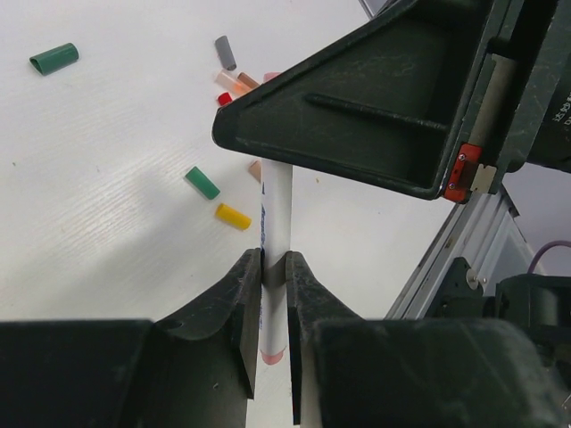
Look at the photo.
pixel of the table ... (x=98, y=124)
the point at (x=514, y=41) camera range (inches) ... 4.5
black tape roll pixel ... black tape roll not visible
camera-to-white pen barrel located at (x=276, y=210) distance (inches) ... 5.4
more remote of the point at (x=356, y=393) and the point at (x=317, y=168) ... point at (x=317, y=168)
